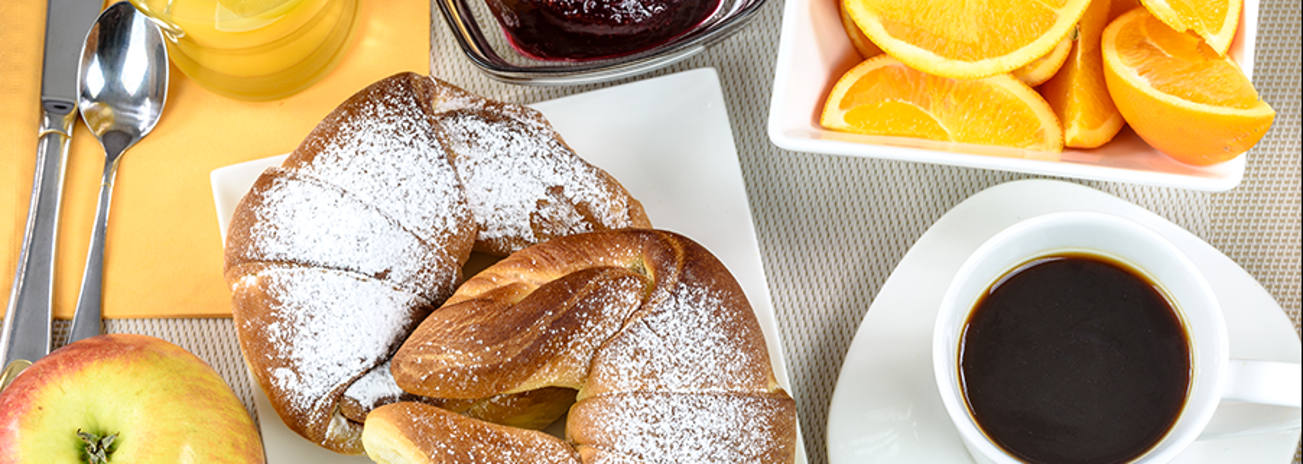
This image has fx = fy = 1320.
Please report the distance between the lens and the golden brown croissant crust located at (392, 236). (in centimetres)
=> About 40.9 centimeters.
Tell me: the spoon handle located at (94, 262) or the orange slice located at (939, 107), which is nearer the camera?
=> The orange slice.
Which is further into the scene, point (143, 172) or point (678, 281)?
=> Point (143, 172).
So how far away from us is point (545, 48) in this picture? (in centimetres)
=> About 44.6 centimeters.
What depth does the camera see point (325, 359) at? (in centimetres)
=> About 40.2 centimeters.
